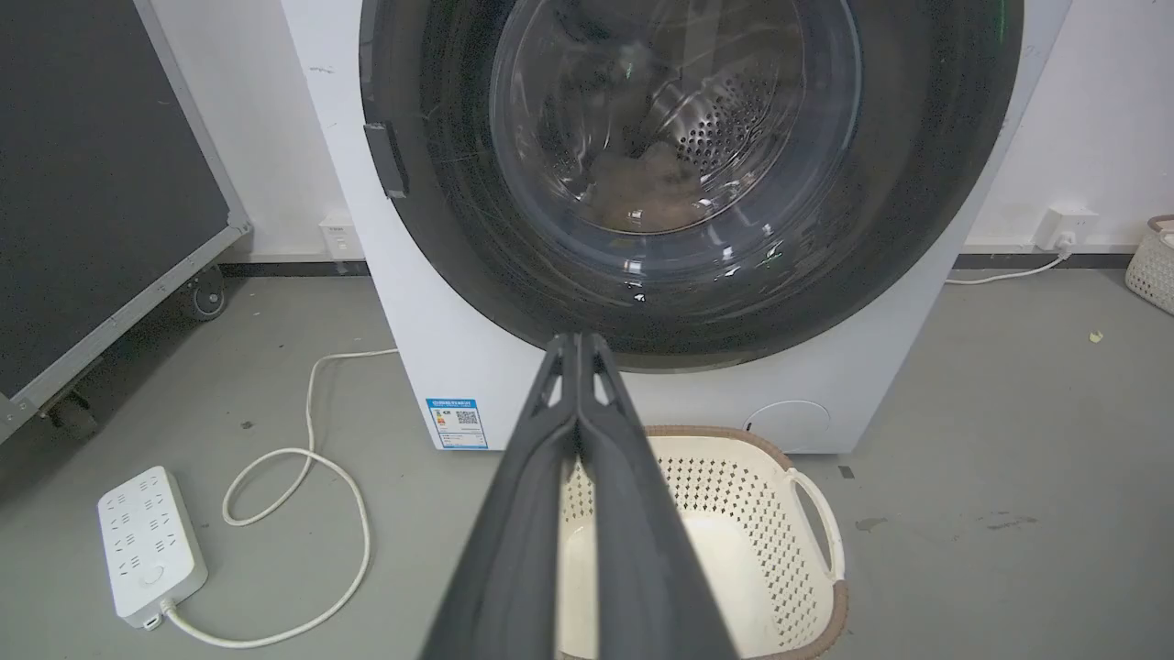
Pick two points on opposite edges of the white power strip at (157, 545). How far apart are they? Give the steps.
True size ≈ 11.3 cm
Endpoints: (107, 563), (193, 534)
Apparent size = sqrt((193 - 107)^2 + (563 - 534)^2) = 91 px
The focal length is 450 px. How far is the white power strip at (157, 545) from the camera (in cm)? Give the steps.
Depth = focal length * true size / apparent size = 450 * 11.3 / 91 = 55.9 cm
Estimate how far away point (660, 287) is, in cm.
45.5
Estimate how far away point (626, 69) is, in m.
0.39
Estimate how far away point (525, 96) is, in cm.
39.2
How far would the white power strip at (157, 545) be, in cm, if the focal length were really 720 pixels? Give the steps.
Depth = focal length * true size / apparent size = 720 * 11.3 / 91 = 89.4 cm
